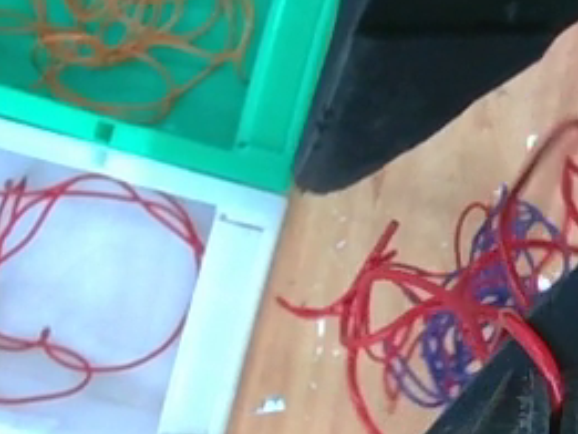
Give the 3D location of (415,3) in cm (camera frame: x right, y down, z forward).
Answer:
(2.3, -3.8, 17.5)

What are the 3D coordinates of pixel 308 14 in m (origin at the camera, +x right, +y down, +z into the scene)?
(0.010, -0.083, 0.411)

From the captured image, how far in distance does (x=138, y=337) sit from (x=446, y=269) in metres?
0.141

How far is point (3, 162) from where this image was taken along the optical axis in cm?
47.7

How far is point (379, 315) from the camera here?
43.4 cm

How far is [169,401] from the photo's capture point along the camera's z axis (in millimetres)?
410

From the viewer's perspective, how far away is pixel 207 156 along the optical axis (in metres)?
0.393

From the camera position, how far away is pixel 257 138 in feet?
1.329

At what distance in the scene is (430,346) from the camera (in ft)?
1.372

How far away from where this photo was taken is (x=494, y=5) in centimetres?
18.4

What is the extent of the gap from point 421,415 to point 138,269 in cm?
14.3

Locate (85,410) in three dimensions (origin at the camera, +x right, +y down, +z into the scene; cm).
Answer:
(-8.0, 8.0, 42.5)

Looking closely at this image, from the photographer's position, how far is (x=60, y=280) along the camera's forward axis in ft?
1.541

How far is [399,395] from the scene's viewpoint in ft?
1.408
